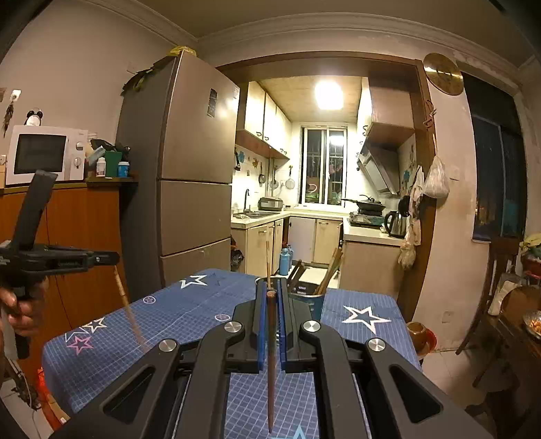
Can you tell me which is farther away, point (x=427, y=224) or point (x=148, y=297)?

point (x=427, y=224)

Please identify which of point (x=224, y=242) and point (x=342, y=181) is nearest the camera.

point (x=224, y=242)

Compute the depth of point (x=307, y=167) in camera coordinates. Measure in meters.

approximately 3.548 metres

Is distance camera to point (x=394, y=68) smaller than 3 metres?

yes

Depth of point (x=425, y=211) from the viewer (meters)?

approximately 1.104 metres

